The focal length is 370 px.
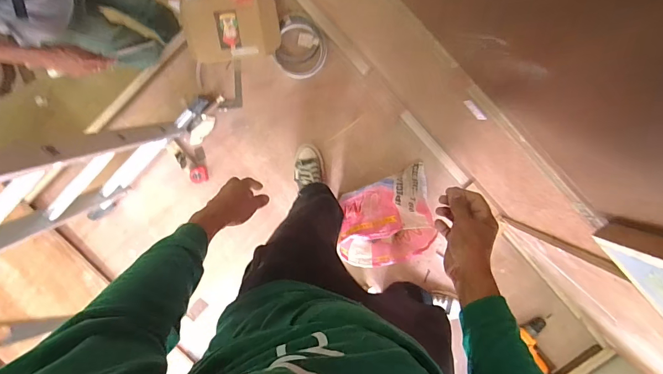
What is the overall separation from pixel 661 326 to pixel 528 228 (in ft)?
1.340

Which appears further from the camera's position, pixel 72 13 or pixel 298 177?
pixel 298 177

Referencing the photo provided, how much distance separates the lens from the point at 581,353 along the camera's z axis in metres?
1.342

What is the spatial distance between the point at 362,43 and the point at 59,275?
154.7cm

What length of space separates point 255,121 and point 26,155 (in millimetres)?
814

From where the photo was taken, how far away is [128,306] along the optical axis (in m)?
0.409

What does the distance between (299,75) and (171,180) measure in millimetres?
643

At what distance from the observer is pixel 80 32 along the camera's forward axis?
1.029 metres

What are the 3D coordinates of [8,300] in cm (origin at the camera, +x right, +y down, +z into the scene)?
(-140.6, 49.5, 159.9)

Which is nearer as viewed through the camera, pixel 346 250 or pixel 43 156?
pixel 43 156

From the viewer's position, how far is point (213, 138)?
1.455 m

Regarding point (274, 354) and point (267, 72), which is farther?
point (267, 72)

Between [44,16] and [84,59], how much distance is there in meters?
0.140

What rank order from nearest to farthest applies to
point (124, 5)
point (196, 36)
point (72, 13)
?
point (72, 13) → point (124, 5) → point (196, 36)

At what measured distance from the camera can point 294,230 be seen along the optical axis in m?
0.740

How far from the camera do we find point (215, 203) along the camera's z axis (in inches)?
24.44

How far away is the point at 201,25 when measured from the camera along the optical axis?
4.345 ft

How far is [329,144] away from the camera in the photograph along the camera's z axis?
1399mm

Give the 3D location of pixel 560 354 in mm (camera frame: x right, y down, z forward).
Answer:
(856, 626, 1368)

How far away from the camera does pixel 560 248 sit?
0.857 m

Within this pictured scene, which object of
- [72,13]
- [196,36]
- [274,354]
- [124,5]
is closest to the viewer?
[274,354]

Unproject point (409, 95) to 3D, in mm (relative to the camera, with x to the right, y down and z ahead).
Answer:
(223, -260, 1048)

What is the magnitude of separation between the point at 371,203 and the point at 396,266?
1.034ft
